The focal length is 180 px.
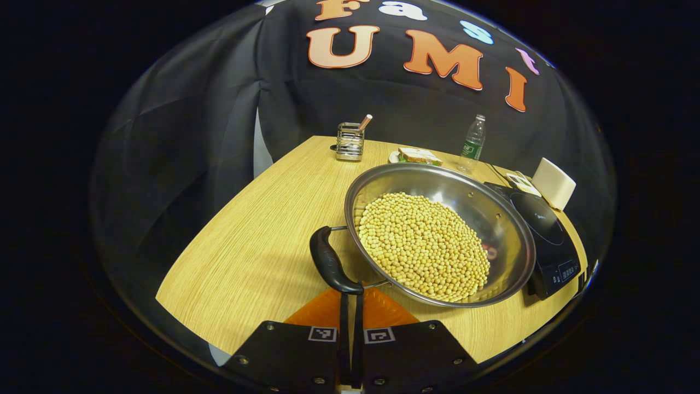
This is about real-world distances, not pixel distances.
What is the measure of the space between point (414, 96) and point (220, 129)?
32.36 inches

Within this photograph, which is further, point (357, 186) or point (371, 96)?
point (371, 96)

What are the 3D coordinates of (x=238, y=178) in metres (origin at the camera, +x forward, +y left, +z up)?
(0.695, 0.528, 0.115)

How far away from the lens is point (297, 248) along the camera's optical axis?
216 millimetres

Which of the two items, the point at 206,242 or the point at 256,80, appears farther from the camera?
the point at 256,80

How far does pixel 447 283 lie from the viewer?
15.9 centimetres

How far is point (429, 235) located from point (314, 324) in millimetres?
207

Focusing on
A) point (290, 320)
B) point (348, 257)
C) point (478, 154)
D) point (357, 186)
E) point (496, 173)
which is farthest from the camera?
point (496, 173)

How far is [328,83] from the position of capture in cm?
60.6

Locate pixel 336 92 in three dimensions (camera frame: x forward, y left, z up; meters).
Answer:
(0.634, 0.063, 0.538)

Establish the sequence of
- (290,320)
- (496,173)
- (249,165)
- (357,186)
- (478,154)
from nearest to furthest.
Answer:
(290,320)
(357,186)
(478,154)
(496,173)
(249,165)

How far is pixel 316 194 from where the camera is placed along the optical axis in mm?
326

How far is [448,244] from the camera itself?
0.697ft

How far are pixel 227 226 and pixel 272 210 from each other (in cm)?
8.6

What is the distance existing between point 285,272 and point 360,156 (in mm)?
378

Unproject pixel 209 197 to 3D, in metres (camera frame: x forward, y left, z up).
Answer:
(0.581, 0.614, 0.011)

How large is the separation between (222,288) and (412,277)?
22.8cm

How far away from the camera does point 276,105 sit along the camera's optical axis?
701mm

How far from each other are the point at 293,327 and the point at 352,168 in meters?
0.402

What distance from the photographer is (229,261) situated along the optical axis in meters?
0.178

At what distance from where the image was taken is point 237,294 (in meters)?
0.142

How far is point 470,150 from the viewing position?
425mm

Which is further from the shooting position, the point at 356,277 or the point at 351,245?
the point at 351,245
